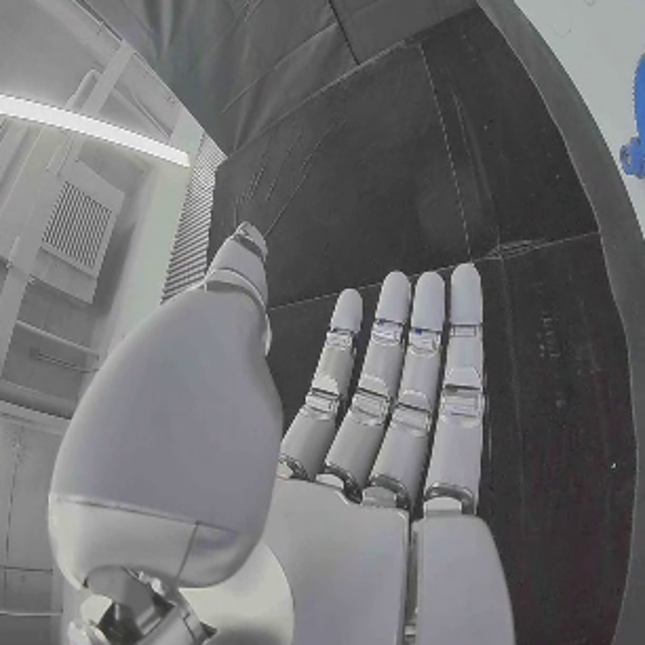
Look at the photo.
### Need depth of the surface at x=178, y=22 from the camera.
Around 74.6 cm.

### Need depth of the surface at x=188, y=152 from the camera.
Around 161.3 cm.

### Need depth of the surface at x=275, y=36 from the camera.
Around 83.7 cm.

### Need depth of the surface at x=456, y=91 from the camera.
Around 68.7 cm.

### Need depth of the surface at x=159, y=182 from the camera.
Around 174.9 cm.

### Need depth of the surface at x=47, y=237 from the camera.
Around 121.1 cm.

